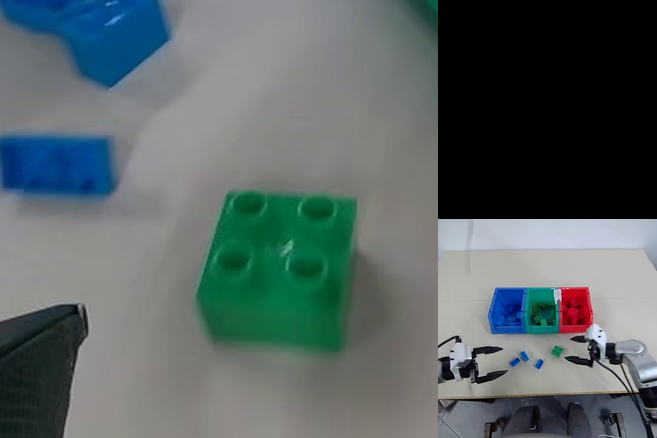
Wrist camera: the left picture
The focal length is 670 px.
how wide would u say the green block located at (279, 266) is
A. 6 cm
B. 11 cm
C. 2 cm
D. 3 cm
D
